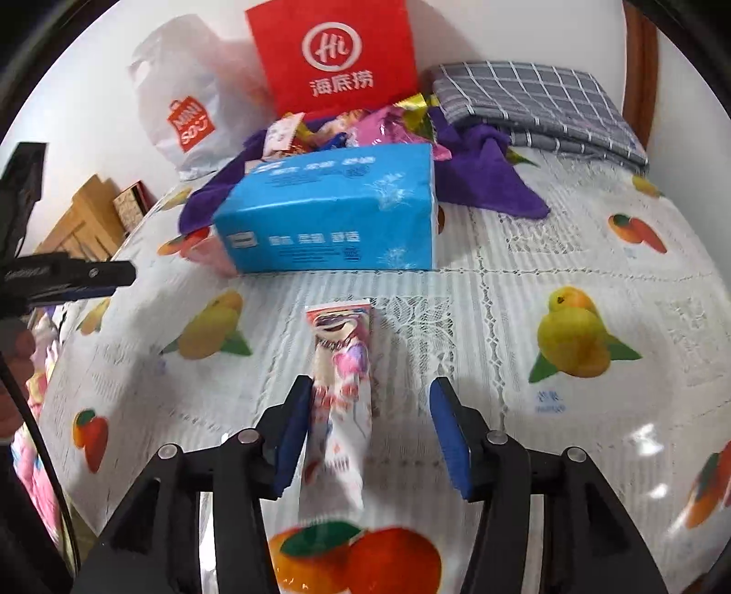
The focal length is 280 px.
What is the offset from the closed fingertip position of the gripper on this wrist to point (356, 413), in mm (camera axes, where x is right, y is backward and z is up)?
(-6, 38, 2)

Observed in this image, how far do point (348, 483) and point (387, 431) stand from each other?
0.051 meters

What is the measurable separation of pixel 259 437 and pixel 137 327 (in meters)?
0.234

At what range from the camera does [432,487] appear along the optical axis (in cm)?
10.5

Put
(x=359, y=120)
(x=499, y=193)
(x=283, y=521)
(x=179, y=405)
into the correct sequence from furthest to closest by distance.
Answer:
(x=359, y=120)
(x=499, y=193)
(x=179, y=405)
(x=283, y=521)

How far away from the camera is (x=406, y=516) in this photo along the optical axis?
3.92 inches

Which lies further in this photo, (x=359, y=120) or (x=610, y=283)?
(x=359, y=120)

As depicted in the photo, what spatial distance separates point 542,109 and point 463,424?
1.382 feet

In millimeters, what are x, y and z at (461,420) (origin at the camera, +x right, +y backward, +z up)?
(29, -83, -35)

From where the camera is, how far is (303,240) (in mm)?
180

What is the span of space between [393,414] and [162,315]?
21.6cm

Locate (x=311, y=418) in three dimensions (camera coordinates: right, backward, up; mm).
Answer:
(-21, -95, -39)

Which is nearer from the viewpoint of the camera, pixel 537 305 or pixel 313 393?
pixel 313 393

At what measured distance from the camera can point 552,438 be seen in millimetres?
105

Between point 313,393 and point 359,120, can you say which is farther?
point 359,120

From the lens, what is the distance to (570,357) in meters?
0.127

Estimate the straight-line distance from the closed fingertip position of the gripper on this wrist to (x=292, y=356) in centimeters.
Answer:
5.6

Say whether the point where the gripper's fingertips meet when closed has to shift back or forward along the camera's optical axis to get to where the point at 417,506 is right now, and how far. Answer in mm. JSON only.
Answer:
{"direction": "back", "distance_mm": 28}

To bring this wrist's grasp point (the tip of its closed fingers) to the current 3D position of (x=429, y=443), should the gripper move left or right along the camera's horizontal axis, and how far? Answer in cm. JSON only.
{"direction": "right", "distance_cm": 2.6}

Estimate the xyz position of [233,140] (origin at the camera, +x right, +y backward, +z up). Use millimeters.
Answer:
(-235, -375, 290)

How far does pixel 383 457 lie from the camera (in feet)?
0.386

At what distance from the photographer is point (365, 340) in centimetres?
12.5

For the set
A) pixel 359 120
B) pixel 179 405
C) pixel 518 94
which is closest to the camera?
pixel 179 405

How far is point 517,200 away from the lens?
0.200m

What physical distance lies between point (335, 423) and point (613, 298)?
0.637 feet

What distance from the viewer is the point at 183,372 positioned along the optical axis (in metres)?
0.162

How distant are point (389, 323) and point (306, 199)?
0.090 metres
